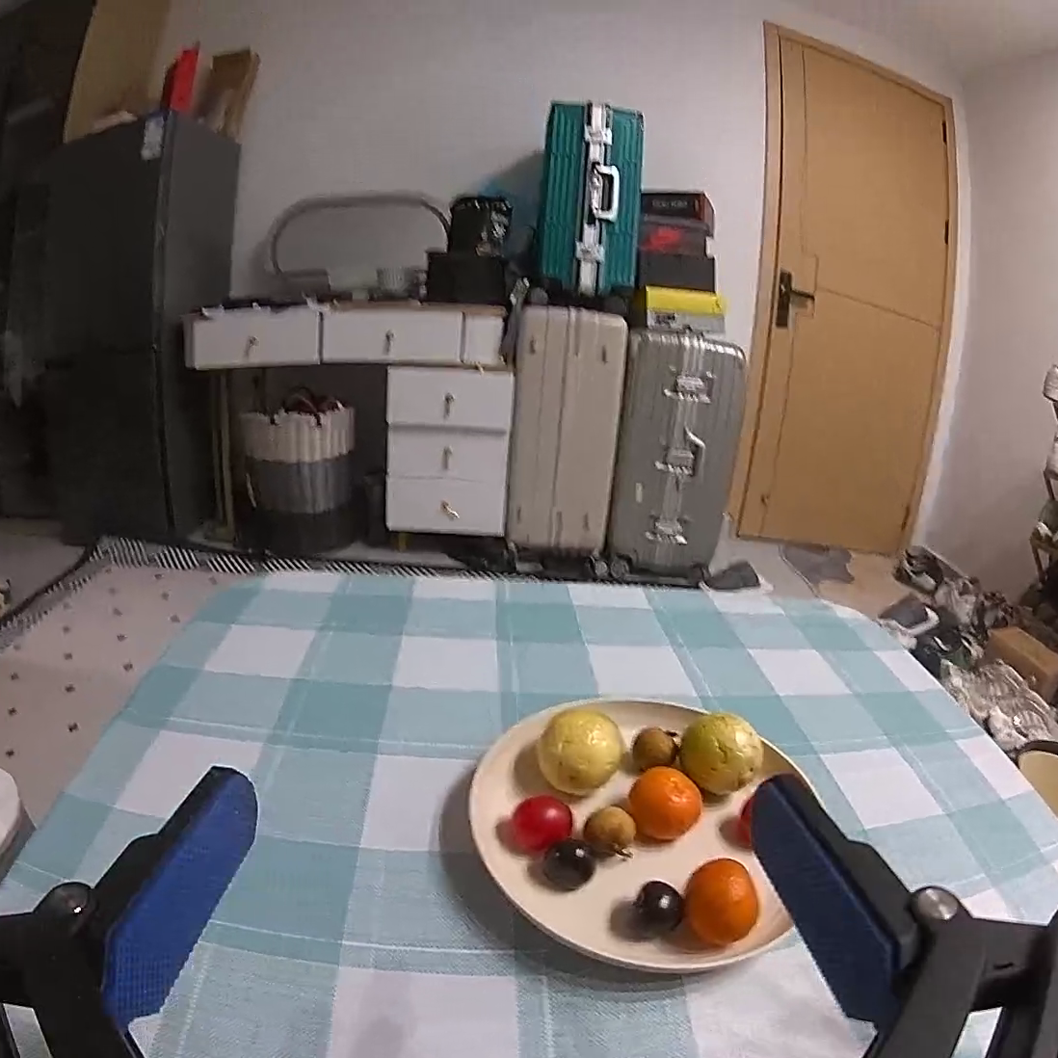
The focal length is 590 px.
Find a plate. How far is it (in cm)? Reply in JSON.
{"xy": [590, 917], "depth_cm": 31.5}
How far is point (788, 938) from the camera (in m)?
0.30
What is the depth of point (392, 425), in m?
1.99
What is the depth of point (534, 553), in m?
2.17
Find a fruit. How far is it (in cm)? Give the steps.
Pixel: (578, 748)
Edges: (547, 781), (610, 719)
Span in the image = √((610 − 547)² + (781 − 719)²) = 88 px
True span ≈ 6.1 cm
Distance = focal length × true span / span in the image = 590 × 6.1 / 88 = 40.9 cm
